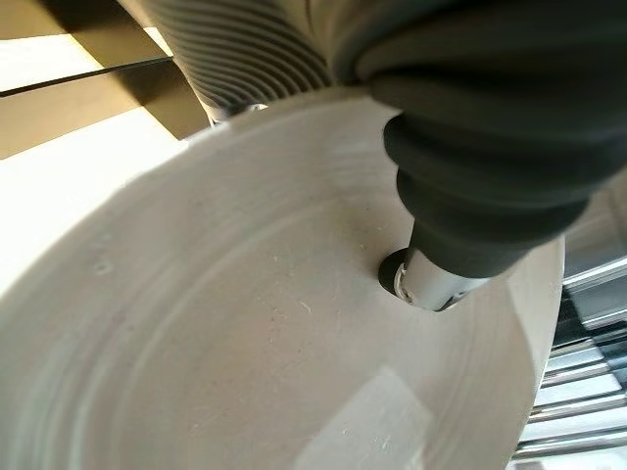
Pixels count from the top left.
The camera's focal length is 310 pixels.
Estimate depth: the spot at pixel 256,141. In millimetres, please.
~67 millimetres
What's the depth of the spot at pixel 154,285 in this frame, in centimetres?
~7.4 centimetres
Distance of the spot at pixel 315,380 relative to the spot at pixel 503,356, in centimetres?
~10.8 centimetres
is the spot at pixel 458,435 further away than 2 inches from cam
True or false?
true
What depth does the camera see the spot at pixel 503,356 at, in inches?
~6.4 inches
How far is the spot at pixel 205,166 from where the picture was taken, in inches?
~2.6 inches
